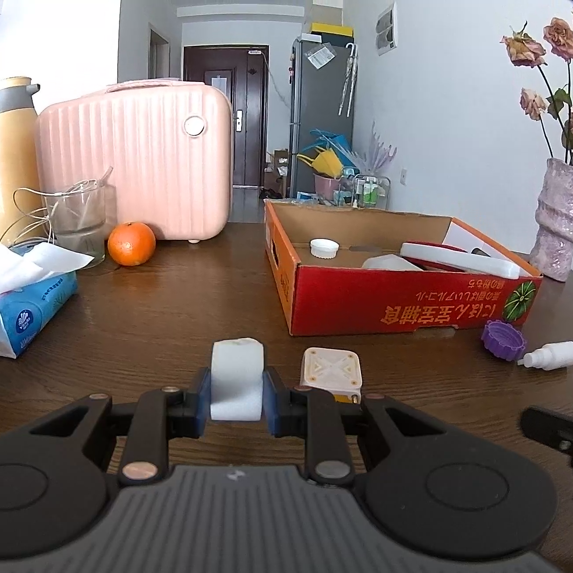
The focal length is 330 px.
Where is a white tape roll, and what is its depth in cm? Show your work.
Location: (238, 361)
Endpoints: (236, 420), (237, 339)
Span in pixels = √((237 - 236)² + (420 - 339)²) = 81 px
Actual span ≈ 3.8 cm
Depth = focal length · actual span / span in pixels = 330 · 3.8 / 81 = 15.5 cm
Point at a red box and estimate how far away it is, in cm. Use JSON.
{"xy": [326, 297], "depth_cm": 27.0}
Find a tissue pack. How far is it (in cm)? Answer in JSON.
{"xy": [0, 325], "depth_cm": 22.6}
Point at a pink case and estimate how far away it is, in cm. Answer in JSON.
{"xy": [164, 134], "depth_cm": 39.8}
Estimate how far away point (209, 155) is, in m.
0.41
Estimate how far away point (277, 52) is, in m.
3.57
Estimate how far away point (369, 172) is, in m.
2.01
